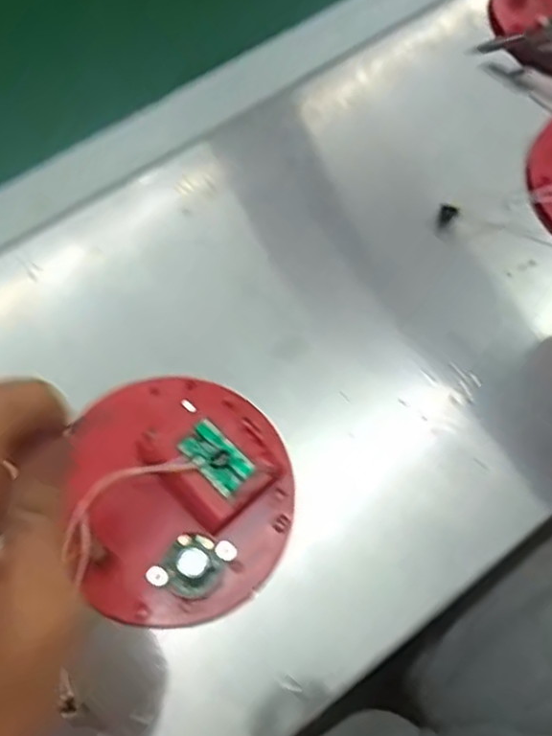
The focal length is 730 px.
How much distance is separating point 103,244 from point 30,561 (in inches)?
10.07

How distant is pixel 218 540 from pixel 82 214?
0.706ft

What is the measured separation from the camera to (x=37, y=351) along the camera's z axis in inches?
15.50

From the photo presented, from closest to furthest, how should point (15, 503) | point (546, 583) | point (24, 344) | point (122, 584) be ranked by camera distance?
1. point (15, 503)
2. point (122, 584)
3. point (24, 344)
4. point (546, 583)

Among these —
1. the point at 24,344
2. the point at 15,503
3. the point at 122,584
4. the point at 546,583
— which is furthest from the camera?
the point at 546,583

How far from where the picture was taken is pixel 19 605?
0.196 m

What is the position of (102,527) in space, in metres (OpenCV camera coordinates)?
(-0.085, 0.078, 0.349)

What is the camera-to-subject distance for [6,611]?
0.192 metres

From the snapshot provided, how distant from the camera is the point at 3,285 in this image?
0.408 metres

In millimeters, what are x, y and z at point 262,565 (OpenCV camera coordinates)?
(-7, 96, 350)

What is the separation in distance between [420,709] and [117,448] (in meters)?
0.316

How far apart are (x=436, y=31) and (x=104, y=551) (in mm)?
412

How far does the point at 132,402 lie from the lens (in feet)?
1.220

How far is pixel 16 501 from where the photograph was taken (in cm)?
21.9

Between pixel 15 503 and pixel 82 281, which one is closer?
pixel 15 503

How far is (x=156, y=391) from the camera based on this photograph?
1.241ft

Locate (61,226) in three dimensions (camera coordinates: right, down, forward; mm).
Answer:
(-128, -84, 431)

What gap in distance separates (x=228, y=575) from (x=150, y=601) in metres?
0.038

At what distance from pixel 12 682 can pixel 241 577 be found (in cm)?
16.6

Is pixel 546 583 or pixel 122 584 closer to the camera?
pixel 122 584

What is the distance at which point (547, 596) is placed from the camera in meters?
0.507

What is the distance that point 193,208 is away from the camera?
0.437m
